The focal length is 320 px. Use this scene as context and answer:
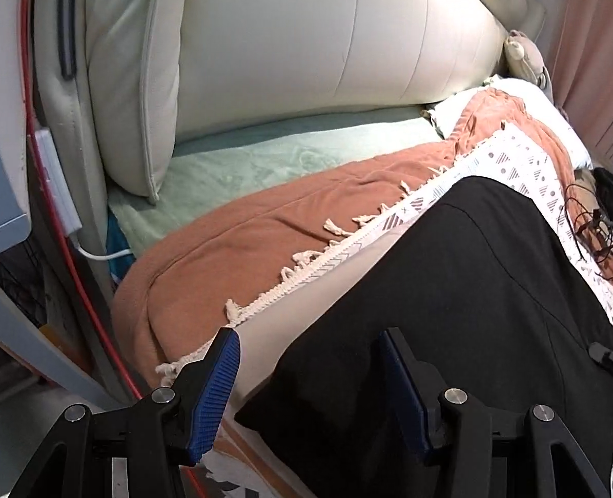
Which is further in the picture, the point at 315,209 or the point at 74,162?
the point at 315,209

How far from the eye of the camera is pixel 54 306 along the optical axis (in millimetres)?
398

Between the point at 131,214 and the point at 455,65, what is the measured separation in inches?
30.21

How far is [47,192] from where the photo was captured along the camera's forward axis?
195 mm

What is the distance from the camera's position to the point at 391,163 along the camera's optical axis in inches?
18.61

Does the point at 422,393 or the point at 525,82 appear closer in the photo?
the point at 422,393

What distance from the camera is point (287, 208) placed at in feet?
1.085

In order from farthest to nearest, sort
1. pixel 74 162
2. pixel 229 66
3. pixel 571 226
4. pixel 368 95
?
pixel 571 226
pixel 368 95
pixel 229 66
pixel 74 162

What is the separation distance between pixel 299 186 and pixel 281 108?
0.124 metres

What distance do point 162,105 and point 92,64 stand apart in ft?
0.255

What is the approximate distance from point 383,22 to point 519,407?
0.489 meters

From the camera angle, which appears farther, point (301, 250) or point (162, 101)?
point (301, 250)

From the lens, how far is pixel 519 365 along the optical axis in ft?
0.509

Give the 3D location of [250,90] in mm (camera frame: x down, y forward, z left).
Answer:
(-185, 331, 65)

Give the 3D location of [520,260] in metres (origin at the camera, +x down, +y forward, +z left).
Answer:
(0.009, 0.221, -0.181)

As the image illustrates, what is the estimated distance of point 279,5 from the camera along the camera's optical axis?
10.30 inches

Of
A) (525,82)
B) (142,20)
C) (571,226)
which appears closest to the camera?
(142,20)

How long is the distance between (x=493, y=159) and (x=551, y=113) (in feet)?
1.448

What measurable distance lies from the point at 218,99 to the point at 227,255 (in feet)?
0.590

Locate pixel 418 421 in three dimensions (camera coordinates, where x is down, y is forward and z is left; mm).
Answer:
(45, 69, -29)

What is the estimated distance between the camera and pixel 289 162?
0.401 m

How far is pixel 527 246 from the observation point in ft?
0.769

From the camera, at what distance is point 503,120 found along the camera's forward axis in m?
0.618
